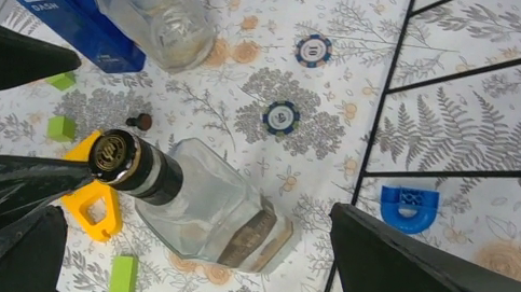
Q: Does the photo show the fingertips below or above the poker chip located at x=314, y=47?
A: below
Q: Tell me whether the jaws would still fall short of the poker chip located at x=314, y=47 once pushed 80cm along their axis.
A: no
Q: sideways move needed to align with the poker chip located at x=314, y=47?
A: right 12.6cm
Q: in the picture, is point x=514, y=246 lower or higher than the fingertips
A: lower
